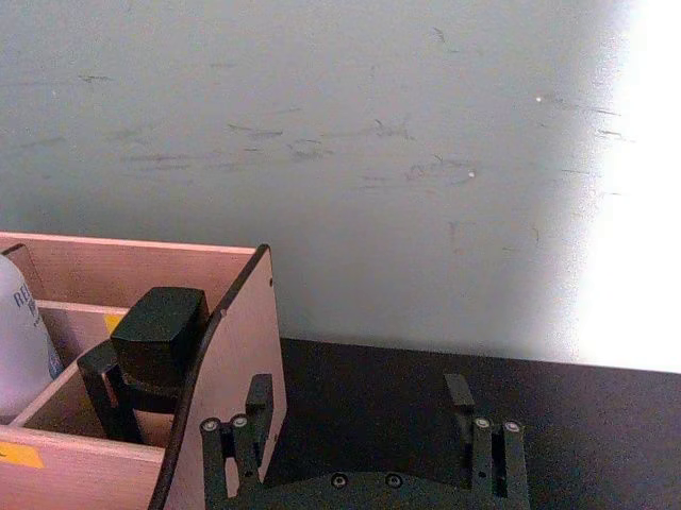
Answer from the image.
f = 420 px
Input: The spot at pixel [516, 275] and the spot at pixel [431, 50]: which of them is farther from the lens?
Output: The spot at pixel [516, 275].
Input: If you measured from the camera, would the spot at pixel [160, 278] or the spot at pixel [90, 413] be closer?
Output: Going with the spot at pixel [90, 413].
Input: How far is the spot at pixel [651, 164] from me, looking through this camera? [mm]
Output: Roughly 279mm from the viewpoint.
